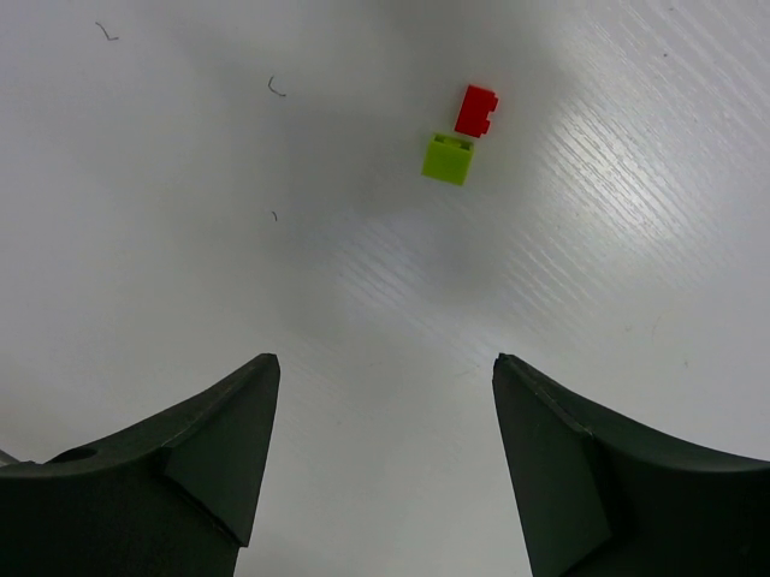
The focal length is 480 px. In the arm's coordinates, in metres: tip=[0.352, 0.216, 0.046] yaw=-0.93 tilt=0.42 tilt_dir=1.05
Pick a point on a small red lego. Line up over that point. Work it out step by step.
Small red lego: at (479, 102)
Going straight down, the gripper lands at: (412, 277)
Gap right in the image ≈ 0.024 m
Gap up in the image ≈ 0.072 m
Image right, in the arm's axes = (cos(yaw), sin(yaw)) = (cos(-0.93), sin(-0.93)) = (0.598, -0.802)
Image up, in the arm's axes = (-sin(yaw), cos(yaw)) = (0.802, 0.598)
Move = gap right * image right + gap up * image up = 0.024 * (0.598, -0.802) + 0.072 * (0.802, 0.598) = (0.072, 0.024) m
New position = tip + move = (0.352, 0.216) + (0.072, 0.024) = (0.424, 0.240) m
Length of the move = sqrt(0.072^2 + 0.024^2) = 0.076 m
Lined up to begin with (within 0.02 m)? 0.076 >= 0.02, so no
